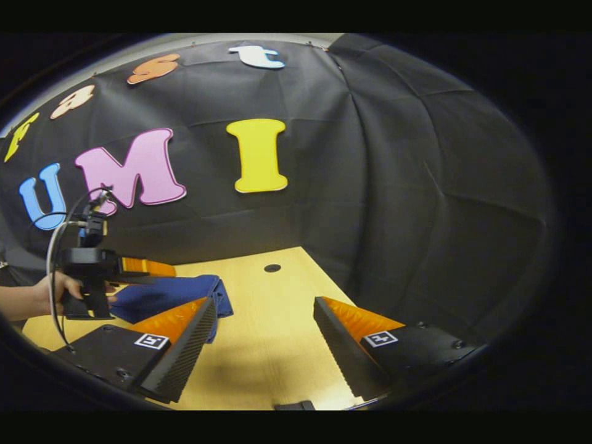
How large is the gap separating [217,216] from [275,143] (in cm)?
32.2

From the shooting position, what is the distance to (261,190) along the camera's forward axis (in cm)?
61.3

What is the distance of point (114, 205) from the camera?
1.403ft

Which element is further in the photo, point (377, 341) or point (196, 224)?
point (196, 224)

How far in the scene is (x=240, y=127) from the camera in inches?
19.97

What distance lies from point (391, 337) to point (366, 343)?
0.014 m

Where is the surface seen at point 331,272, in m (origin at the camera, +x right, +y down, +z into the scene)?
(0.164, 0.253, 0.839)

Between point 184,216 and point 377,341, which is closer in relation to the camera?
point 377,341

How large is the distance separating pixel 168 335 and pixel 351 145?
0.759 meters

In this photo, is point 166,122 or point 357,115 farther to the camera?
point 357,115

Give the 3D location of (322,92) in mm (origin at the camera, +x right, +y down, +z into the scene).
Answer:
(120, -522, 559)

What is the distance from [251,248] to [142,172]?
0.474 m

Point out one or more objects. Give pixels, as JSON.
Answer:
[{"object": "jeans", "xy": [168, 296]}, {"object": "cable", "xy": [50, 256]}]

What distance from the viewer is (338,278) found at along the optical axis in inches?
33.69

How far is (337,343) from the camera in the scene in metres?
0.092

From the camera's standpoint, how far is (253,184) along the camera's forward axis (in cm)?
59.6

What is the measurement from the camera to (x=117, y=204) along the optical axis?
17.01 inches

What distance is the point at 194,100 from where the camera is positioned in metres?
0.416
